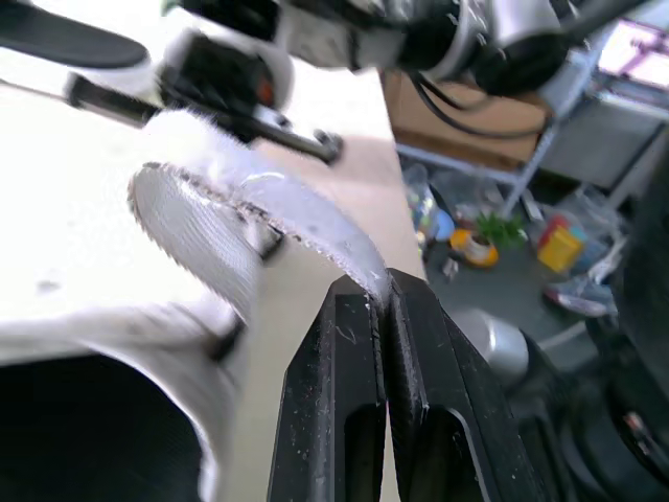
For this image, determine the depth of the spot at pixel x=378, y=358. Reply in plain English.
Approximately 6.6 cm.
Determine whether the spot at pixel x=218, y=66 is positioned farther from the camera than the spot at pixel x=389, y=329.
yep
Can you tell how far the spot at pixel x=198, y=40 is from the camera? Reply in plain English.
The camera is 17.5 cm from the spot at pixel x=198, y=40.
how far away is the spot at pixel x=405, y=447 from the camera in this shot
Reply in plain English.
6.4 cm, roughly.
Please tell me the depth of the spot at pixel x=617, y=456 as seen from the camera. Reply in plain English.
Depth: 24.5 cm.
